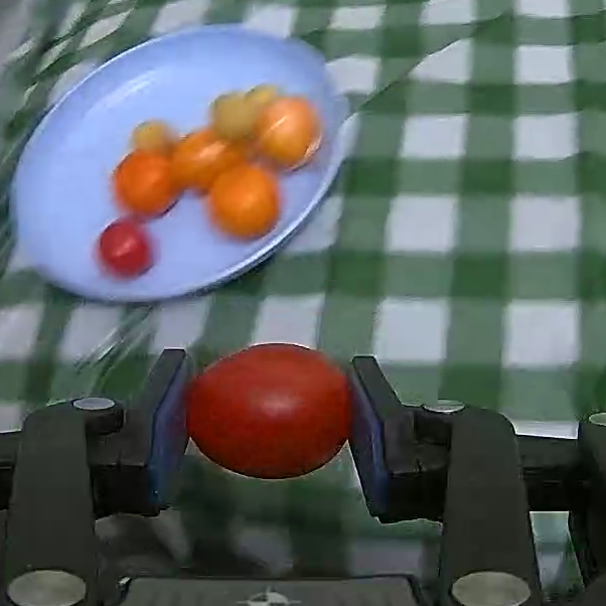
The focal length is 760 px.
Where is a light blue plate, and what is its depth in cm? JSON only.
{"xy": [167, 77], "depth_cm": 47.9}
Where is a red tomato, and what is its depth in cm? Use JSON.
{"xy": [268, 413], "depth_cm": 12.4}
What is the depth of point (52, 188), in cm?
44.1
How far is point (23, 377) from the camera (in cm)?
38.3
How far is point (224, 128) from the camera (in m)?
0.407
